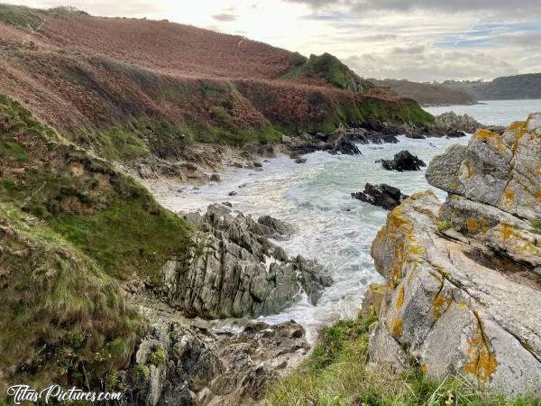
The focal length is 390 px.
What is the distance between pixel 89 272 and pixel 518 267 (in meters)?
9.54

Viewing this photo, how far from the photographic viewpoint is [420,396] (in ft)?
17.2

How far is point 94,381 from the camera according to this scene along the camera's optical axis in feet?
26.4

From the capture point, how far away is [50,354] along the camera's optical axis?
7.84m

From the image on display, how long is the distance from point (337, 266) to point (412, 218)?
379 inches

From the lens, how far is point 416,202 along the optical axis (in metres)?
11.0

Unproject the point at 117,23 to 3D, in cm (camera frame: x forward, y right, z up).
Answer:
(7475, -2960, 3484)

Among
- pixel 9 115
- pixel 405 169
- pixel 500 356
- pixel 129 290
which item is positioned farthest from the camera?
pixel 405 169

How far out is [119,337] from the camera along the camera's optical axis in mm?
8758

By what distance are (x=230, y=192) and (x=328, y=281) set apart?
15978 mm

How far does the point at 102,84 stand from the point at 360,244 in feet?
105

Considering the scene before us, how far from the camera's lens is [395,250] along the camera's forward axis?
8922mm

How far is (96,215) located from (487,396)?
14.2m

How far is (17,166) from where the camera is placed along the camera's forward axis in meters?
14.9

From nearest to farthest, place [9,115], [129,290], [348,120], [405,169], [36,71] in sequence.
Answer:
[129,290]
[9,115]
[36,71]
[405,169]
[348,120]

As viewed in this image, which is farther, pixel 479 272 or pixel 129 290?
pixel 129 290

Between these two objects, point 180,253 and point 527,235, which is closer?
point 527,235

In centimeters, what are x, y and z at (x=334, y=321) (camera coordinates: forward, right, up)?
(1430, 236, -440)

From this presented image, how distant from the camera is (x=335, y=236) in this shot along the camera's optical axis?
22.6 meters

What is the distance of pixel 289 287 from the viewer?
16188 mm

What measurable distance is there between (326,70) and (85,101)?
52.8 m

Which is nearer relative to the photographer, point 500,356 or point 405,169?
point 500,356

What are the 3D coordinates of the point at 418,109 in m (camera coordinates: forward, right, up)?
(78.75, 30.27, 19.04)
